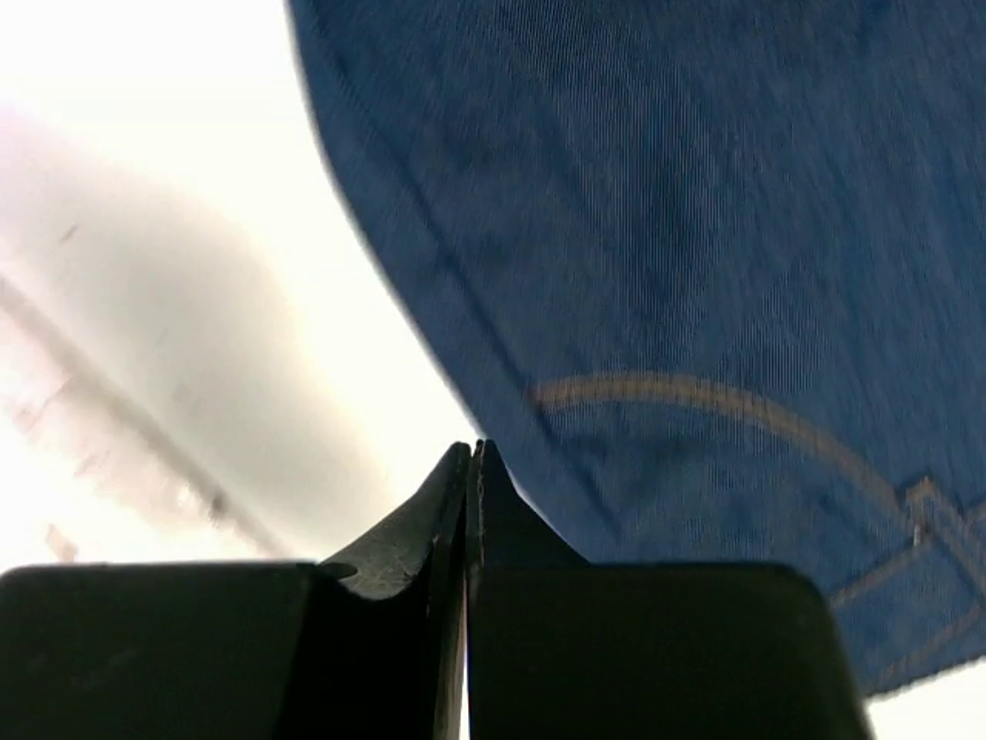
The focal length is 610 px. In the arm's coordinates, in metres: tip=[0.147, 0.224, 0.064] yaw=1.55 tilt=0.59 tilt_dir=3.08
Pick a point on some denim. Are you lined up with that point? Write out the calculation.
Denim: at (675, 232)
Spot straight below the gripper: (476, 396)
Gap right in the picture: about 0.058 m
Gap up in the picture: about 0.050 m
Picture right, in the arm's axes = (cos(yaw), sin(yaw)) = (cos(1.55), sin(1.55)) = (0.021, 1.000)
Picture up, in the arm's axes = (-sin(yaw), cos(yaw)) = (-1.000, 0.021)
Move = gap right * picture right + gap up * picture up = 0.058 * (0.021, 1.000) + 0.050 * (-1.000, 0.021) = (-0.049, 0.059) m
Target = tip + move = (0.147, 0.224) + (-0.049, 0.059) = (0.098, 0.283) m
Distance to move = sqrt((-0.049)^2 + 0.059^2) = 0.077 m
Lined up (within 0.02 m)? 0.077 >= 0.02, so no
